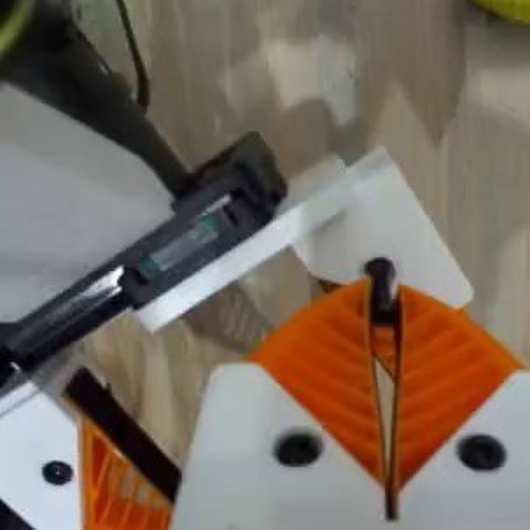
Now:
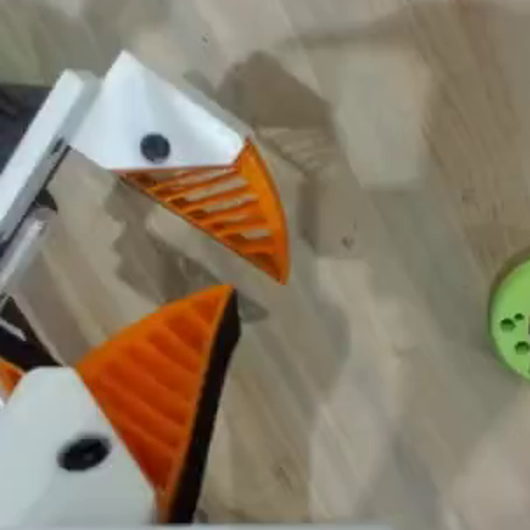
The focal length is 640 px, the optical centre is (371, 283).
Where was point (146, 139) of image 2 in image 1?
[372, 260]
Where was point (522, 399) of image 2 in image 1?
hidden
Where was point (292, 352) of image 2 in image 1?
hidden
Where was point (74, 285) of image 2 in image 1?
hidden
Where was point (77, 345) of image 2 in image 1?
hidden
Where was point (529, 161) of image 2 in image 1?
out of view
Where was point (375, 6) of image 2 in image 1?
out of view
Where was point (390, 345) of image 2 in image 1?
hidden
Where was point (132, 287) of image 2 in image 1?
hidden
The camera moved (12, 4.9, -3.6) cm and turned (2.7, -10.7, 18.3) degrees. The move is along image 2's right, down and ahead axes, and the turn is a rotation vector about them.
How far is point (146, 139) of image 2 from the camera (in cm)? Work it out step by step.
Match in image 1: (372, 260)
Lens distortion: small
Without the rotation = (372, 260) rotated by (-2.7, 10.7, -18.3) degrees = (488, 271)
Disparity in x = 488 − 146 = 342 px
Pixels from centre = 488 − 371 = 117 px
Depth = (focal length × move right − pixels from centre × move ahead) / disparity = (640 × 12 − 117 × (-3.6)) / 342 = (7680 − (-421.2)) / 342 = 8101.2 / 342 = 23.7 cm
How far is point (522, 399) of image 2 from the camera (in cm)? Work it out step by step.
Match in image 1: hidden, so can't triangulate
Estimated depth ≈ 45.6 cm
